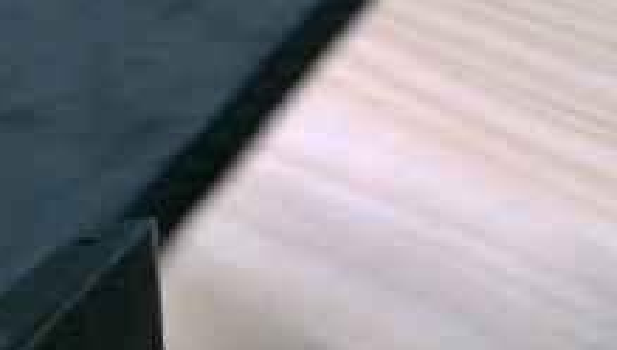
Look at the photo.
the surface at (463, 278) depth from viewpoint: 12 centimeters.
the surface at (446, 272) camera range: 12 centimeters.
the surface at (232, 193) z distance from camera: 14 centimeters.
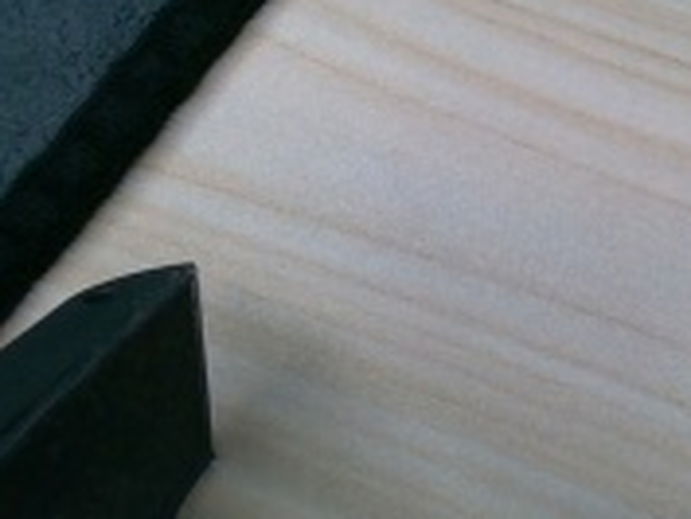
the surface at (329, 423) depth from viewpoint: 10 centimeters.
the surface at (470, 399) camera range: 10 centimeters.
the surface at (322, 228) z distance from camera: 11 centimeters.
